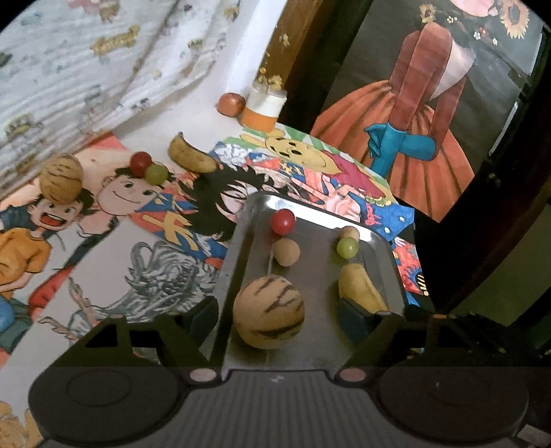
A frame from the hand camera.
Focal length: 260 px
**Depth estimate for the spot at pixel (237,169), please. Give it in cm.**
Maybe 37.4cm.

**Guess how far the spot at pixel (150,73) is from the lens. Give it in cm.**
The camera is 28.3cm from the spot at pixel (150,73).

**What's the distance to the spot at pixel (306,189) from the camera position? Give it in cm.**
39.5cm or so.

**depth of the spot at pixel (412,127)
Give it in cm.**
Its depth is about 69.1cm.

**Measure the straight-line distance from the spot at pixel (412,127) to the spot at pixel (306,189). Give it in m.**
Best guess: 0.569m.

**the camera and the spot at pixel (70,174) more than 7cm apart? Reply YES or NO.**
YES

